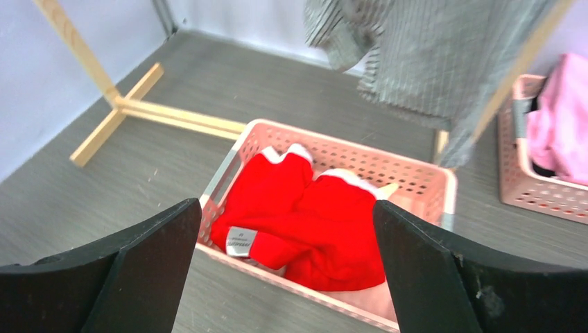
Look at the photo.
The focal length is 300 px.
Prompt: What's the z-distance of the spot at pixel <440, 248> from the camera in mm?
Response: 85 millimetres

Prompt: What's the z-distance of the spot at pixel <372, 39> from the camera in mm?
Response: 293 millimetres

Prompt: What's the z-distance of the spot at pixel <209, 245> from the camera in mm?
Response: 403 millimetres

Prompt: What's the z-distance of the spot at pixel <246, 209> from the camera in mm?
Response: 381 millimetres

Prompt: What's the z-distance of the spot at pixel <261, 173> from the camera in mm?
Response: 440 millimetres

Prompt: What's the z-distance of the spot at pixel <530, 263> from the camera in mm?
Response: 73 millimetres

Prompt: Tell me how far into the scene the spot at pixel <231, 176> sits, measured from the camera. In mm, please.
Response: 454 millimetres

